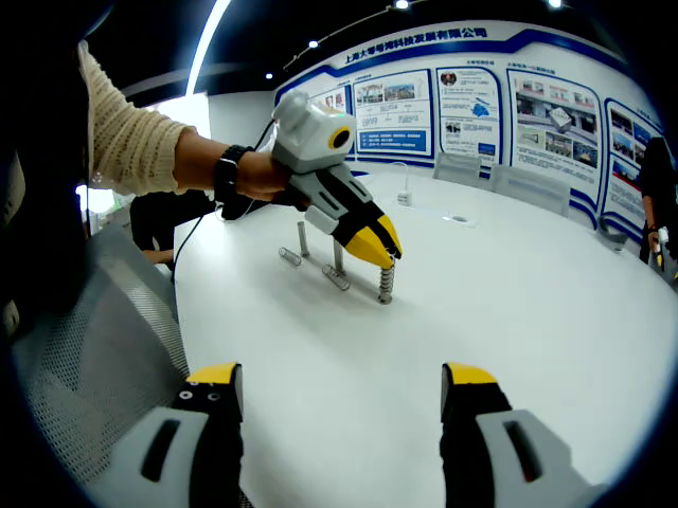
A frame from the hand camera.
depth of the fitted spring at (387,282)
The range from the camera to the fitted spring at (387,282) is 9.4in.
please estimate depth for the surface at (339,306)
In this image, the depth of the surface at (339,306) is roughly 9.9in.
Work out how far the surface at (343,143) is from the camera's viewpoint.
The surface at (343,143) is at a depth of 7.9in.
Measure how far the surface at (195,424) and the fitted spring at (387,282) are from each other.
The distance of the surface at (195,424) from the fitted spring at (387,282) is about 8.5in.
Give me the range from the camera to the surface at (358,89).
The camera depth at the surface at (358,89) is 88.9in.
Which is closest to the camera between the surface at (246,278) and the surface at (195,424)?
Of the surface at (246,278) and the surface at (195,424), the one in front from the camera's view is the surface at (195,424).
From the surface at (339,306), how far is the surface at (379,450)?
In the real scene, the surface at (339,306) and the surface at (379,450) are separated by 6.5in, point to point.
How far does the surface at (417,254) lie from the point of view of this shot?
From the lens, the surface at (417,254) is about 13.7in away.
